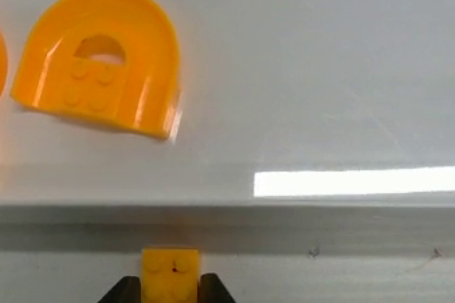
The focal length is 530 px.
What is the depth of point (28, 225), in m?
0.164
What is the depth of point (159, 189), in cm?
15.6
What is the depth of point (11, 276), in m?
0.163
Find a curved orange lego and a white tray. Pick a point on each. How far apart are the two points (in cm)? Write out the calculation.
Curved orange lego: pixel (101, 59), depth: about 16.0 cm
White tray: pixel (426, 39), depth: about 14.9 cm
Difference in the image plane: about 9.4 cm
Depth difference = 16.0 - 14.9 = 1.1 cm
Straight-line distance = sqrt(difference in the image plane^2 + depth difference^2) = sqrt(9.4^2 + 1.1^2) = 9.5 cm
